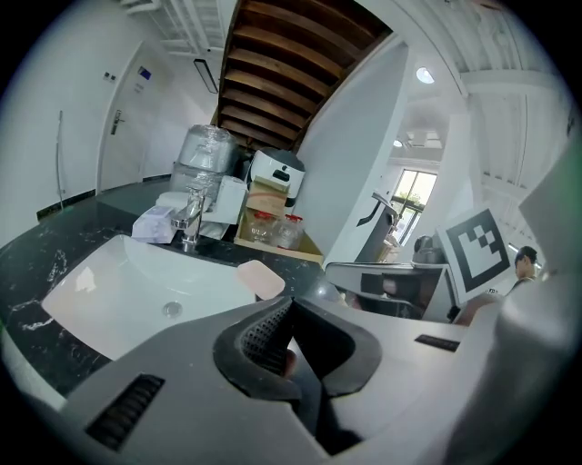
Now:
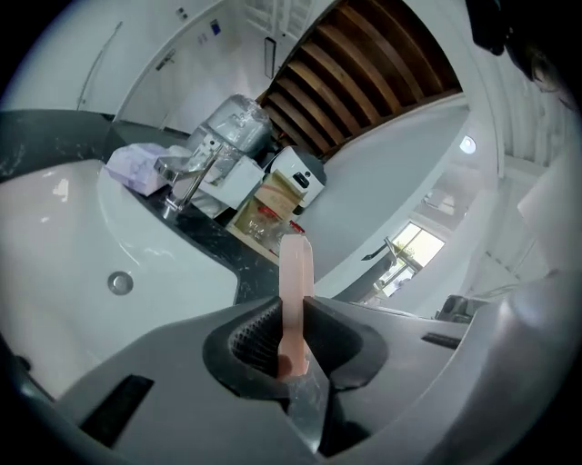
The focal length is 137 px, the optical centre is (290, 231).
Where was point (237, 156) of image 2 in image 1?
[218, 178]
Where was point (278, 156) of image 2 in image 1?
[253, 163]
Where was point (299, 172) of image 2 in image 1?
[276, 169]
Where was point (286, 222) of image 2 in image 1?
[283, 217]
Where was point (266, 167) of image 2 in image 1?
[247, 177]
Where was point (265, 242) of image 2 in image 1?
[271, 240]
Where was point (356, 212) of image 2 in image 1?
[339, 184]
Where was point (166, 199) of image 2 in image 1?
[182, 239]
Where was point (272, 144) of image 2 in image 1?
[244, 153]
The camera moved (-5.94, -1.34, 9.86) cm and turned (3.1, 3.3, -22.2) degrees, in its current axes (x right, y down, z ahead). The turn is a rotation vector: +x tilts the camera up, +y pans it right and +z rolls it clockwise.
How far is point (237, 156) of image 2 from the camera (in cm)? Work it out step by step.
Same point in image 1: (218, 178)
Lens distortion: too large to triangulate
Depth ~ 111.5 cm
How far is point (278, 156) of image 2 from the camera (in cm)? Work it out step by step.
Same point in image 1: (253, 163)
Lens distortion: too large to triangulate
Depth ~ 121.3 cm
